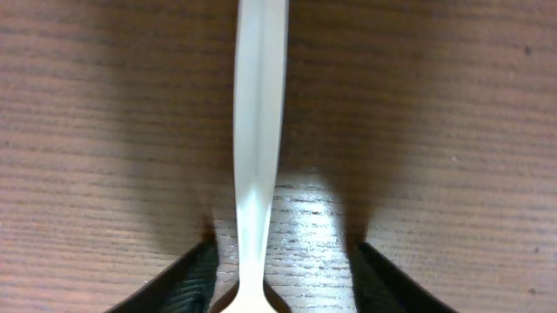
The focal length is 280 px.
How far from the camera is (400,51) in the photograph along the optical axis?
0.227 ft

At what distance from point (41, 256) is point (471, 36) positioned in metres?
0.145

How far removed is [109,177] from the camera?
0.082 m

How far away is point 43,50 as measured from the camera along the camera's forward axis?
67 millimetres

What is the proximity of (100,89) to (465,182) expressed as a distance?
10.6 centimetres

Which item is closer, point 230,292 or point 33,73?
point 33,73

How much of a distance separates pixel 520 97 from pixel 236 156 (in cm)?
7.7

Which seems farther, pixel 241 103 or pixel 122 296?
pixel 122 296

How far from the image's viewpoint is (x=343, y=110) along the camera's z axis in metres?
0.075

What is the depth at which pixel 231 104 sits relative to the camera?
7.4cm

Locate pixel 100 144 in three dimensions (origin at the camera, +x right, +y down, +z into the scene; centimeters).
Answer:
(-5.0, -0.3, 7.8)

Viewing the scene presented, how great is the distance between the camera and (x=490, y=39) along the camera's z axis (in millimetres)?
68

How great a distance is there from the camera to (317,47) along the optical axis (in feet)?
0.224

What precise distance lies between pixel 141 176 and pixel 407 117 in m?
0.077

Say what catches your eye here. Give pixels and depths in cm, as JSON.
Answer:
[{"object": "white spoon", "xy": [258, 130], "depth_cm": 7.3}]

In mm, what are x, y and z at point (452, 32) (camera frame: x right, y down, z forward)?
(41, -30, 67)

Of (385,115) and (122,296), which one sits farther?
(122,296)

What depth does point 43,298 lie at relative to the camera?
103mm
